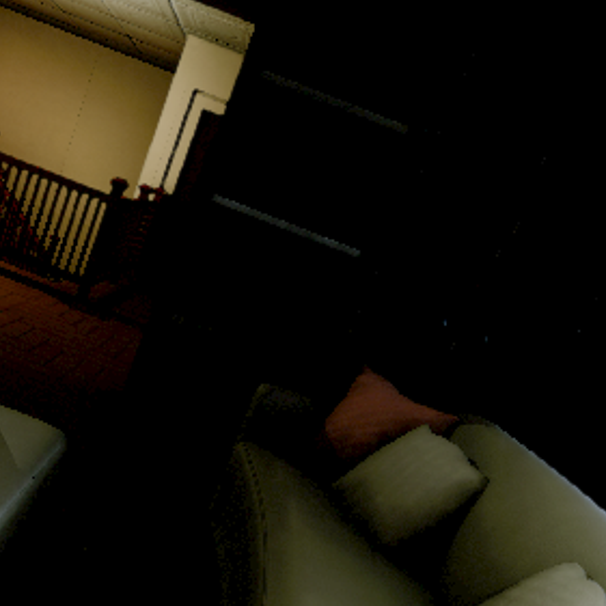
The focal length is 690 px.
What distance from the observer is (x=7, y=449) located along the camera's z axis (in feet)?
6.00

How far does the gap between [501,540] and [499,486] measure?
0.23 meters

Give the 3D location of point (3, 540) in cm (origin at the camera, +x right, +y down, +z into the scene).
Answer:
(-75, 60, 159)

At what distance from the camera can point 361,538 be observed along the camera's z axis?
2.04 metres

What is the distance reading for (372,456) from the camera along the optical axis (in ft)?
7.51

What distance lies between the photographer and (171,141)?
8232mm

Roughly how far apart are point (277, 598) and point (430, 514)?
2.09ft

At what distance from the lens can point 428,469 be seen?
2.10 metres

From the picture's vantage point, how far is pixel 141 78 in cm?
1152

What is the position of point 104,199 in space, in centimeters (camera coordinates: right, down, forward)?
(-170, -87, 580)

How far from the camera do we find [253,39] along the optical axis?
3580 mm

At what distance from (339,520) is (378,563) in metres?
0.22

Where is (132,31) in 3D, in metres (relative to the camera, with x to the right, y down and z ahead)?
(-2.27, -3.52, 9.21)

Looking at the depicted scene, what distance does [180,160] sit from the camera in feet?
27.1

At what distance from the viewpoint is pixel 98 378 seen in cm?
400
